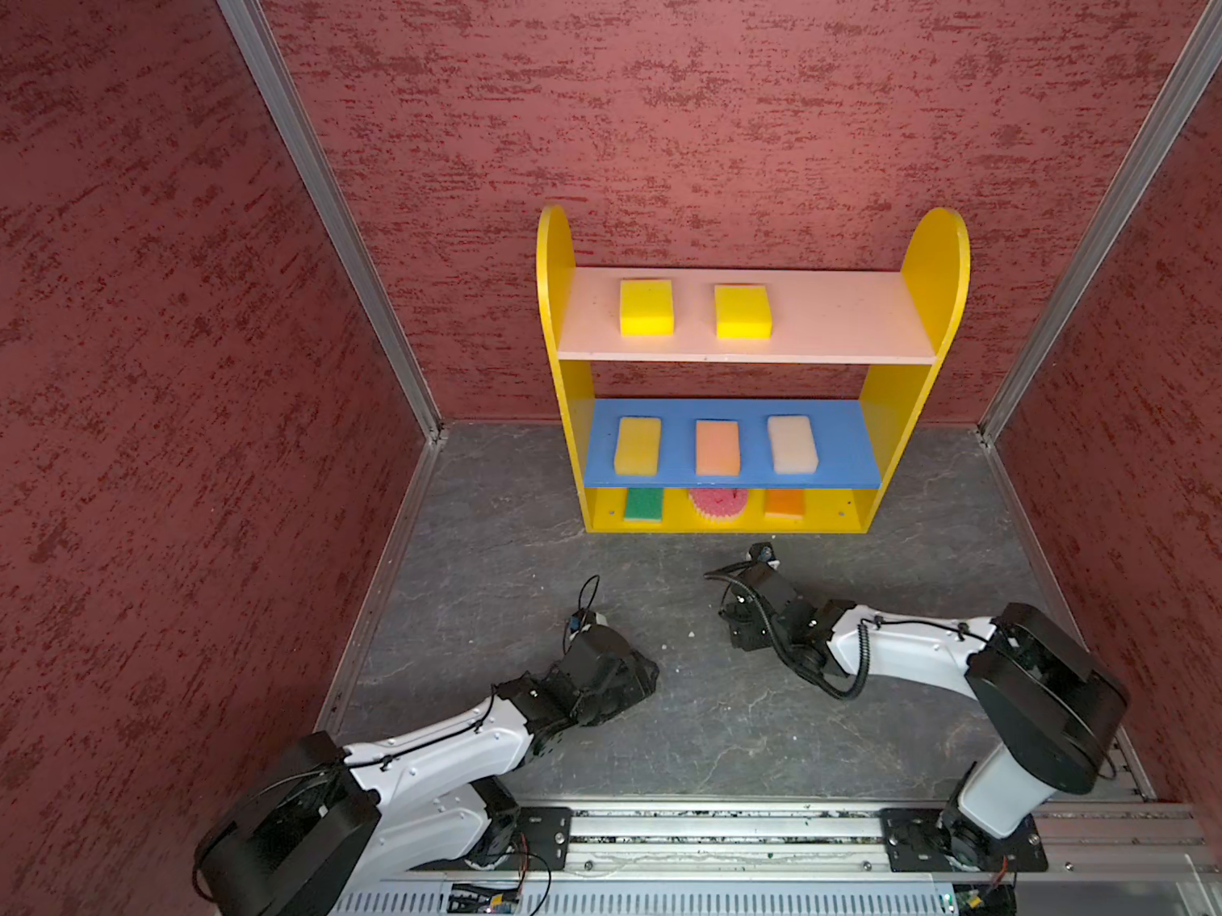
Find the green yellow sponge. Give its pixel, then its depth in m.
(643, 504), 1.071 m
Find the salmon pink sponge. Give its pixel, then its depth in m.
(717, 441), 0.983 m
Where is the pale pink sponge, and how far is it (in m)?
(793, 442), 0.991 m
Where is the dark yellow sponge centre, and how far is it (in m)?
(638, 449), 0.980 m
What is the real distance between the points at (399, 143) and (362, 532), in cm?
62.5
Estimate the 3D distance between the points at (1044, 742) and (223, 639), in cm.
88.3
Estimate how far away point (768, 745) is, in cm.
83.1
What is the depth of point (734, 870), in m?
0.736
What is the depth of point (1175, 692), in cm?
80.3
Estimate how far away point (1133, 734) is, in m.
0.883
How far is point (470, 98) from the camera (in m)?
0.797
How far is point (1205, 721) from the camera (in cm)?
75.8
